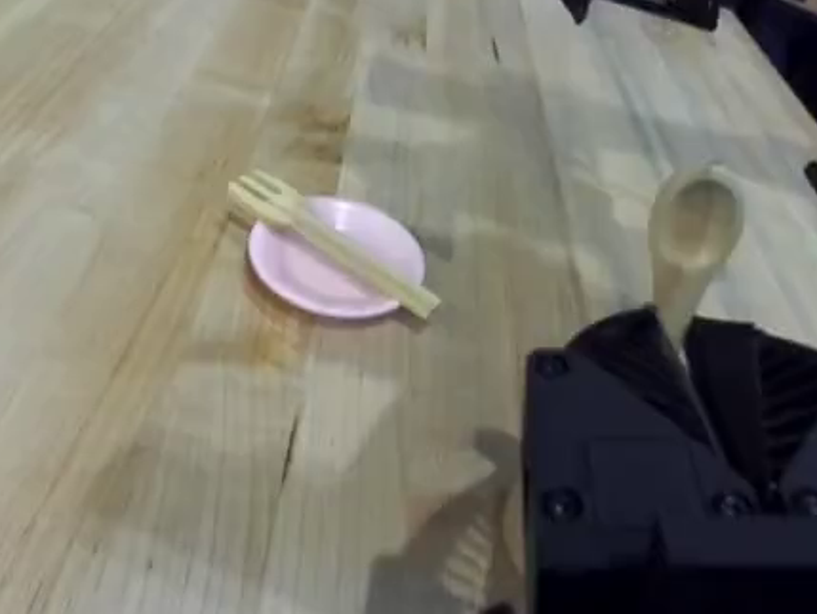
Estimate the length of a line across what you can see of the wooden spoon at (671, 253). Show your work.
Physical size ≈ 2.2 cm
Opposite edges: (647, 242), (717, 274)
Apparent size = √((717 − 647)² + (274 − 242)²) = 77 px
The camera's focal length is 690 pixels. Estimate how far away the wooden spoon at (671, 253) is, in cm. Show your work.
Depth = focal length × physical size ÷ apparent size = 690 × 2.2 ÷ 77 = 19.7 cm
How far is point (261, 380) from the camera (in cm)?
27.0
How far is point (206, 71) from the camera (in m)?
0.41
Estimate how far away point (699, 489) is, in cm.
10.9
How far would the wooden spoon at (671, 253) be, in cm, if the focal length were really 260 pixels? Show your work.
Depth = focal length × physical size ÷ apparent size = 260 × 2.2 ÷ 77 = 7.4 cm
